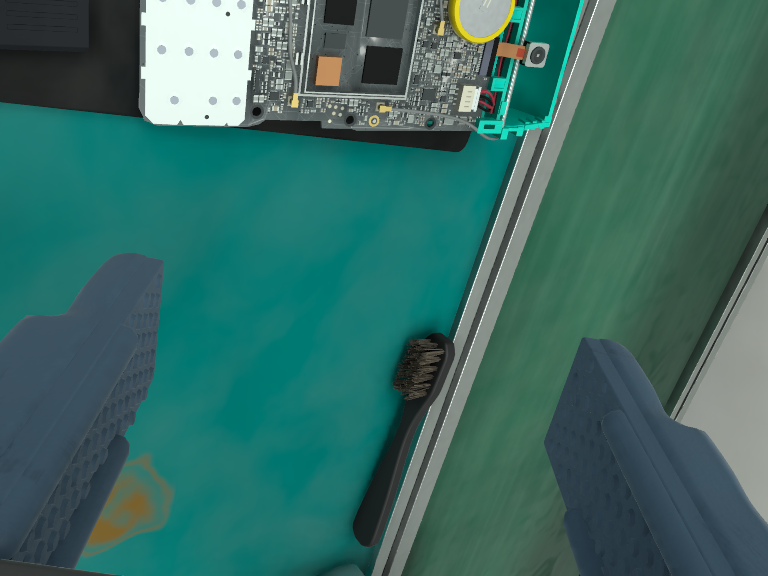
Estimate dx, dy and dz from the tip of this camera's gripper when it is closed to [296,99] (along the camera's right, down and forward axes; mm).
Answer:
(-24, -75, 81)

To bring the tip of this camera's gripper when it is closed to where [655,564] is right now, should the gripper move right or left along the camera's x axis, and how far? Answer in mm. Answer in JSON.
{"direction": "right", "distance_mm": 44}

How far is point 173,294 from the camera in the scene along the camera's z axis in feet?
0.851

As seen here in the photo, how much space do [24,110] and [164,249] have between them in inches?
2.54

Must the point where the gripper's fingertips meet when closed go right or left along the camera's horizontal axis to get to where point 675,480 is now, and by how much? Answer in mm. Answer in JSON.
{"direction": "right", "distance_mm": 48}

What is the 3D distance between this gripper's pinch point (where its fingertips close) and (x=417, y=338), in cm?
21.1

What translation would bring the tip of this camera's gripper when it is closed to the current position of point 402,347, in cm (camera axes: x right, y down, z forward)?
(1.3, 1.5, 20.6)

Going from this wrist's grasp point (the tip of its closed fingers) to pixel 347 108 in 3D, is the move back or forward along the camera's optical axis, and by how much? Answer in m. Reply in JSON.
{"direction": "forward", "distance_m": 0.093}

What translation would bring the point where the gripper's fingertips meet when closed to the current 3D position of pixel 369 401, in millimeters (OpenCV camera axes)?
(-3, 42, 210)

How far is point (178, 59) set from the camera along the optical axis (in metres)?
0.214

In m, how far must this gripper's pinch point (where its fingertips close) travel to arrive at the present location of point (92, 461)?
0.058

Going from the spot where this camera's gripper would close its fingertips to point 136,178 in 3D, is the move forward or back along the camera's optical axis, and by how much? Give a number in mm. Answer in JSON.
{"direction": "forward", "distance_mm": 77}

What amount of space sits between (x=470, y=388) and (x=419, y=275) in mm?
99

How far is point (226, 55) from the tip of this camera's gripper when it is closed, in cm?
11.6

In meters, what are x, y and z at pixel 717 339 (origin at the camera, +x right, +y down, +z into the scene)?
(0.286, 0.044, 0.626)

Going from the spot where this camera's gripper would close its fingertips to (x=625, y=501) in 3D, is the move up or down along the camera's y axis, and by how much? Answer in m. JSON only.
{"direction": "down", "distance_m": 0.021}

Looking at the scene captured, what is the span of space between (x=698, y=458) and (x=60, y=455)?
94 mm

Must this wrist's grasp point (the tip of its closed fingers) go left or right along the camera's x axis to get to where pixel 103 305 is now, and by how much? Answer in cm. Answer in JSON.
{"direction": "left", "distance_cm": 4.3}

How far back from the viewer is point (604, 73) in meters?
0.360

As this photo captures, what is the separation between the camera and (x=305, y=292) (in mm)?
299
